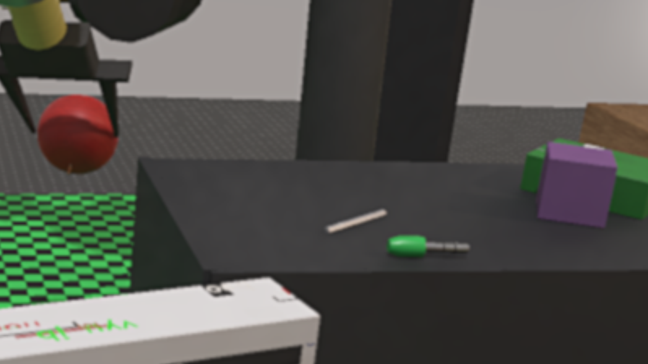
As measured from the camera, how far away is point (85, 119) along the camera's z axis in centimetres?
104.1

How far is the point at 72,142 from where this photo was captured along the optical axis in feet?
3.403

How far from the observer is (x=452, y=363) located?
756 millimetres

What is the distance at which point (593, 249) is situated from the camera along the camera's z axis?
0.807m

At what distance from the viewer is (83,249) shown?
1.470 metres
